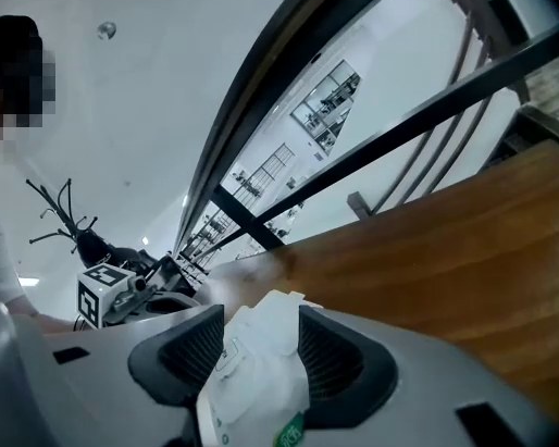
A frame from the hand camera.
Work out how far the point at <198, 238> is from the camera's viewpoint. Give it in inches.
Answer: Its depth is about 196.3 in.
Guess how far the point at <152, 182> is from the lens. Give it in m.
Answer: The point at <152, 182> sits about 3.530 m away.
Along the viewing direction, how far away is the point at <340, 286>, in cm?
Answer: Its depth is about 17.3 cm.
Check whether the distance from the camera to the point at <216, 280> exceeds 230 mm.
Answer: Yes
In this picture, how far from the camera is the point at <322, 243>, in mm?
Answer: 258 mm from the camera.
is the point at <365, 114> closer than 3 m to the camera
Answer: Yes
